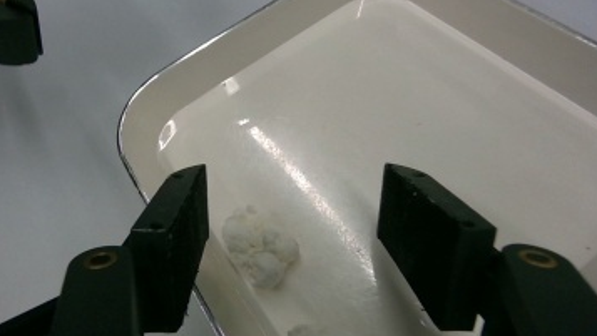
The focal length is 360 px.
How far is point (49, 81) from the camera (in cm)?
18.6
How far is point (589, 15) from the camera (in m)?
0.147
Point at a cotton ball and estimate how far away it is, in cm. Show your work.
Position in the image: (265, 266)
Opposite edges: (248, 270), (283, 270)
Apparent size = 283 - 248 = 35 px
Physical size ~ 1.1 cm
Depth = focal length * physical size / apparent size = 360 * 1.1 / 35 = 11.3 cm
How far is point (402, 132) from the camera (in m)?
0.135
